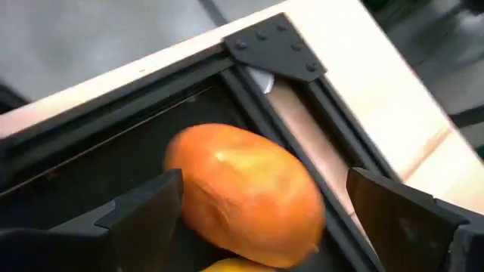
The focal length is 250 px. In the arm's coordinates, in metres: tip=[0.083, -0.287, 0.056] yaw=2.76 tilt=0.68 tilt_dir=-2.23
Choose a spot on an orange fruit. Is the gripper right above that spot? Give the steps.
Orange fruit: at (243, 194)
Where the gripper would land: (270, 178)
Error right in the picture ≈ -0.011 m
Error up in the picture ≈ -0.007 m
Picture right, in the arm's axes = (cos(yaw), sin(yaw)) = (cos(2.76), sin(2.76)) = (-0.928, 0.372)
Picture up, in the arm's axes = (-sin(yaw), cos(yaw)) = (-0.372, -0.928)
Move = error right · picture right + error up · picture up = -0.011 · (-0.928, 0.372) + (-0.007) · (-0.372, -0.928) = (0.013, 0.002) m
Goal = tip + move = (0.083, -0.287) + (0.013, 0.002) = (0.096, -0.285) m
Distance to move = √(0.013² + 0.002²) = 0.013 m
Lined up (within 0.02 m)? 0.013 < 0.02, so yes
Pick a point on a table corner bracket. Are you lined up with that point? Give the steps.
Table corner bracket: at (274, 46)
Where the gripper would land: (270, 178)
Error right in the picture ≈ 0.024 m
Error up in the picture ≈ 0.112 m
Picture right, in the arm's axes = (cos(yaw), sin(yaw)) = (cos(2.76), sin(2.76)) = (-0.928, 0.372)
Picture up, in the arm's axes = (-sin(yaw), cos(yaw)) = (-0.372, -0.928)
Move = error right · picture right + error up · picture up = 0.024 · (-0.928, 0.372) + 0.112 · (-0.372, -0.928) = (-0.064, -0.095) m
Goal = tip + move = (0.083, -0.287) + (-0.064, -0.095) = (0.019, -0.382) m
Distance to move = √((-0.064)² + (-0.095)²) = 0.115 m
Lined up (within 0.02 m)? 0.115 ≥ 0.02, so no
